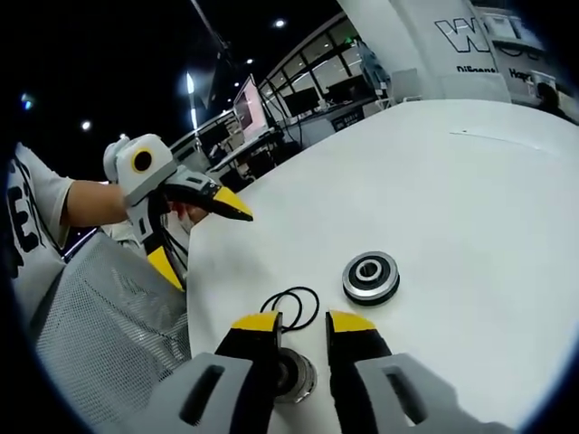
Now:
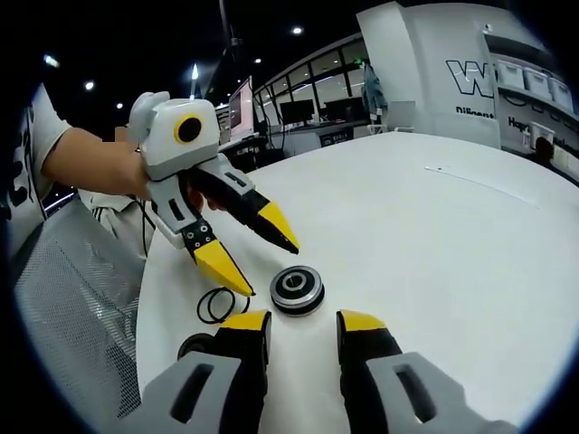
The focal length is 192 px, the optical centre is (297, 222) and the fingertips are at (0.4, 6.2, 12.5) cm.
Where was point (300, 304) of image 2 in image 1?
[377, 295]
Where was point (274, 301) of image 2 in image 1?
[348, 294]
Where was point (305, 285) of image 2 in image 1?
[381, 272]
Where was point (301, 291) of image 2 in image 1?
[378, 280]
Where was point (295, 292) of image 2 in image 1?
[371, 282]
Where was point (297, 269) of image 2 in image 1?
[369, 256]
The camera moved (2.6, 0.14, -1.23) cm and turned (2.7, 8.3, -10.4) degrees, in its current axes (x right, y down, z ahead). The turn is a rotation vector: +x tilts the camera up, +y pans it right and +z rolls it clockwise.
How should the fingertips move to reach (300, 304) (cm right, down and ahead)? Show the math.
In image 1: (377, 295)
Lens distortion: too large to triangulate
Depth by eye: about 13.1 cm
Right of the camera: about 0.2 cm
Down from the camera: about 6.0 cm
Offset = (right, down, depth) - fingertips = (0.2, 6.0, 13.1) - (0.4, 6.2, 12.5) = (-0.2, -0.2, 0.6) cm
Is that point where the fingertips would close? maybe
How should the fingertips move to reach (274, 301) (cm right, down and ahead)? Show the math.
In image 1: (348, 294)
Lens distortion: too large to triangulate
Depth by eye: about 14.3 cm
Right of the camera: about -1.8 cm
Down from the camera: about 6.3 cm
Offset = (right, down, depth) - fingertips = (-1.8, 6.3, 14.3) - (0.4, 6.2, 12.5) = (-2.2, 0.1, 1.8) cm
Is that point where the fingertips would close? no
